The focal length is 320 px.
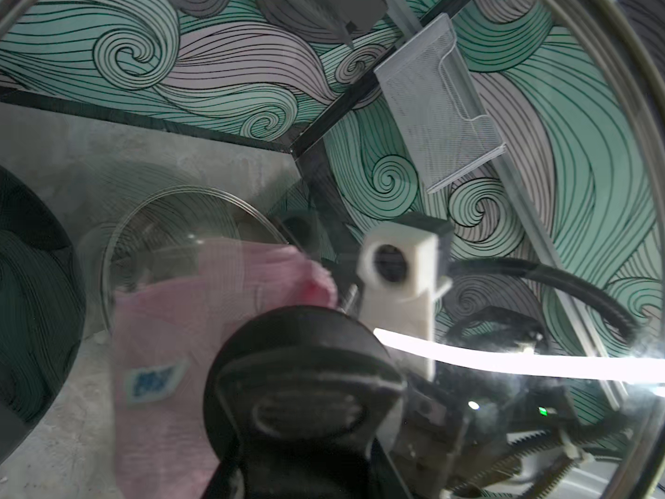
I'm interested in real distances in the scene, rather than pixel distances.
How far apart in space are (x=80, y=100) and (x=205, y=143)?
0.207 metres

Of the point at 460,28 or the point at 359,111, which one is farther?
the point at 359,111

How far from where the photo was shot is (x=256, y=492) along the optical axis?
2.89 inches

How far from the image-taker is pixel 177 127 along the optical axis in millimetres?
597

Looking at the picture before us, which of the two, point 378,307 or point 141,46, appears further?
point 141,46

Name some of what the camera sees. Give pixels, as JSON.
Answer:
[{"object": "blue tag", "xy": [153, 382]}]

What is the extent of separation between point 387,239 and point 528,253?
61.4 centimetres

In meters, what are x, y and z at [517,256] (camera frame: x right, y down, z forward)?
(0.371, 0.015, 0.672)

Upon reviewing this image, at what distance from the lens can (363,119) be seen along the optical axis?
79.5 cm

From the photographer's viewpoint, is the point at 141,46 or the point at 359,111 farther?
the point at 359,111

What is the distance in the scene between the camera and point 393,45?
0.718 meters

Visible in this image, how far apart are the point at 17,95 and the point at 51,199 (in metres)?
0.150

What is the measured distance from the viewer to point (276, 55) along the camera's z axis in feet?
1.944

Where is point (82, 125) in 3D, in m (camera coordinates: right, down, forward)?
(-0.367, -0.170, 0.438)

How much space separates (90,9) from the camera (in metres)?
0.385

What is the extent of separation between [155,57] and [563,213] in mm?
751

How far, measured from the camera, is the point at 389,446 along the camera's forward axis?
87mm

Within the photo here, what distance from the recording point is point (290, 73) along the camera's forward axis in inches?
25.68
